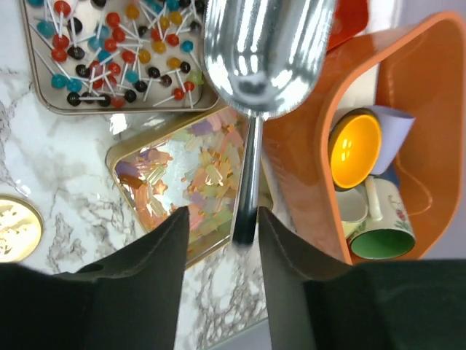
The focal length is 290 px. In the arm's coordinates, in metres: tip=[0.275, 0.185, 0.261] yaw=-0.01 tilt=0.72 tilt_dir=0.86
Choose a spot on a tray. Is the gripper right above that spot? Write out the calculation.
Tray: pixel (52, 98)
Going straight down, the gripper lands at: (223, 214)
Error right in the picture ≈ -0.075 m
Error up in the picture ≈ 0.049 m
Picture right, in the arm's axes = (cos(yaw), sin(yaw)) = (cos(-0.01), sin(-0.01)) = (1.000, -0.010)
Picture up, in the arm's axes = (-sin(yaw), cos(yaw)) = (0.010, 1.000)
Move = error right × picture right + error up × picture up = -0.075 × (1.000, -0.010) + 0.049 × (0.010, 1.000) = (-0.075, 0.050) m
Goal = tip + move = (0.275, 0.185) + (-0.075, 0.050) = (0.200, 0.235) m
Distance to move = √((-0.075)² + 0.050²) = 0.090 m
Lined up (within 0.02 m)? 0.090 ≥ 0.02, so no
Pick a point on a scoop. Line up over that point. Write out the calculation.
Scoop: pixel (266, 45)
Going straight down, the gripper lands at: (223, 214)
Error right in the picture ≈ 0.030 m
Error up in the picture ≈ 0.082 m
Picture right, in the arm's axes = (cos(yaw), sin(yaw)) = (cos(-0.01), sin(-0.01)) = (1.000, -0.010)
Picture up, in the arm's axes = (-sin(yaw), cos(yaw)) = (0.010, 1.000)
Move = error right × picture right + error up × picture up = 0.030 × (1.000, -0.010) + 0.082 × (0.010, 1.000) = (0.031, 0.082) m
Goal = tip + move = (0.275, 0.185) + (0.031, 0.082) = (0.306, 0.267) m
Distance to move = √(0.031² + 0.082²) = 0.088 m
Lined up before moving (within 0.02 m)? 0.088 ≥ 0.02, so no
